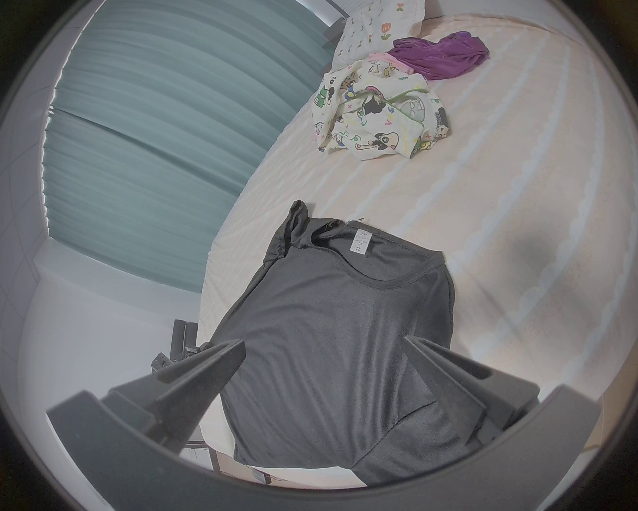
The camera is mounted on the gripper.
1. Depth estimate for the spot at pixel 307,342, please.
9.7 in
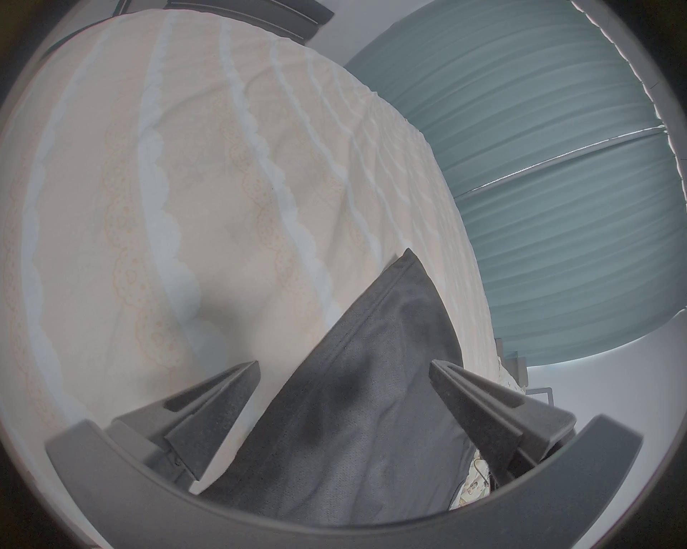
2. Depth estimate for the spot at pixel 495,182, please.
38.5 in
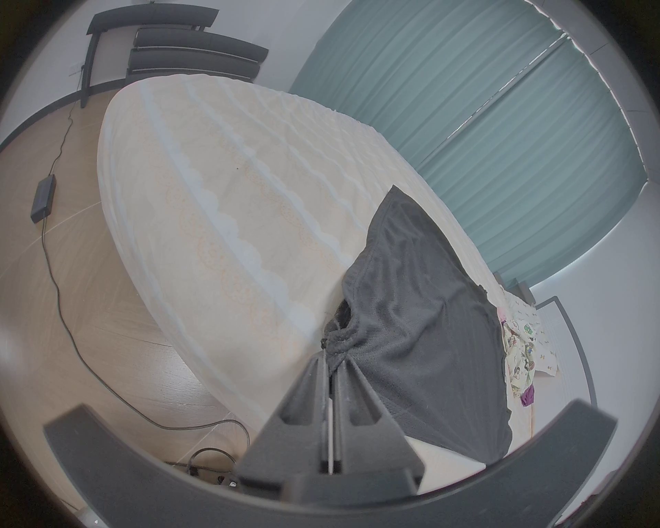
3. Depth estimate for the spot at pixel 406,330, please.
5.6 in
